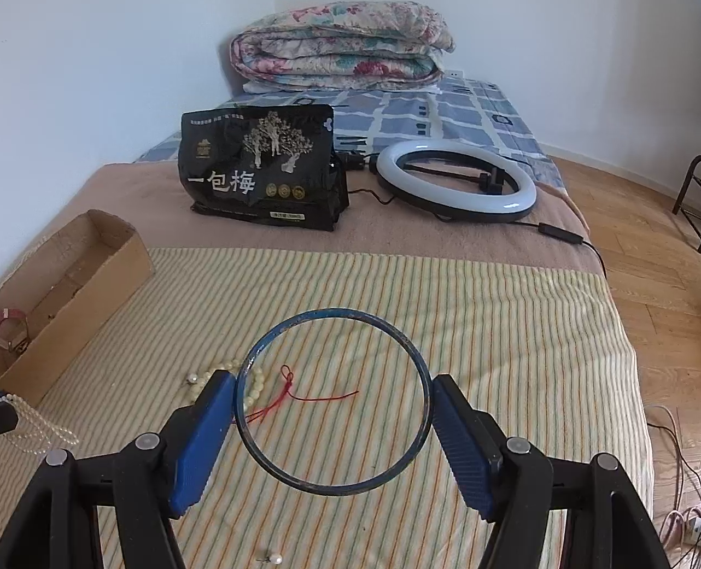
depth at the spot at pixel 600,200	1115 millimeters
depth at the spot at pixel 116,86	576 millimeters
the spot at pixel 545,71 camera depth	1100 millimeters
